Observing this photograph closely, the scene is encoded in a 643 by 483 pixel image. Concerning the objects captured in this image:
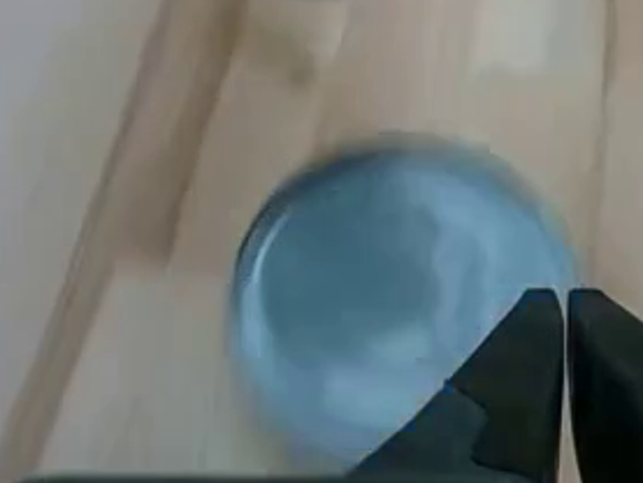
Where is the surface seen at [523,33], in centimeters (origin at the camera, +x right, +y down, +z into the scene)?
(7.2, -7.5, 26.0)

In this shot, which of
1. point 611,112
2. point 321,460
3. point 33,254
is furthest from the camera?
point 611,112

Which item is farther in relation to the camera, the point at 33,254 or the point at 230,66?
the point at 230,66

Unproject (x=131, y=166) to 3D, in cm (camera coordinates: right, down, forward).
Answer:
(-5.3, -2.2, 23.2)

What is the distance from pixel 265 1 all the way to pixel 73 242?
0.10 m

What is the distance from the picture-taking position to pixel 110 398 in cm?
20.5

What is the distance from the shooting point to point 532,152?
23.9 cm

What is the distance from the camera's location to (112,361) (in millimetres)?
209

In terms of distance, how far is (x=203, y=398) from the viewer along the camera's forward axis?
8.06 inches

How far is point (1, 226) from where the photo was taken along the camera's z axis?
0.22m

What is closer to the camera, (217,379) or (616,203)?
(217,379)

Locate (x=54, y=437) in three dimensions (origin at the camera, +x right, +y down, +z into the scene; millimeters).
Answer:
(-61, 46, 201)

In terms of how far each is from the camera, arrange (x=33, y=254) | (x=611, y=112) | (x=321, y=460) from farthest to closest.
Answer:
(x=611, y=112)
(x=33, y=254)
(x=321, y=460)

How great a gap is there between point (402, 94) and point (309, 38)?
3.7 centimetres

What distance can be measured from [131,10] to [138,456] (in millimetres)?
139

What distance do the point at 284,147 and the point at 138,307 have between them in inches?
2.44

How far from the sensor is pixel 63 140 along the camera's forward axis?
235 millimetres

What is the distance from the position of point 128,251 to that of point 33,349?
1.29 inches

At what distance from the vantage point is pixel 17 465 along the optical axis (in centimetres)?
19.8

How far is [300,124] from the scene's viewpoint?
24.0 cm

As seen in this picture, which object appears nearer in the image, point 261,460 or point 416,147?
point 261,460

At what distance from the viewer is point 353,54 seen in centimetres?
25.3

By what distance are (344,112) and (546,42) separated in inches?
3.17
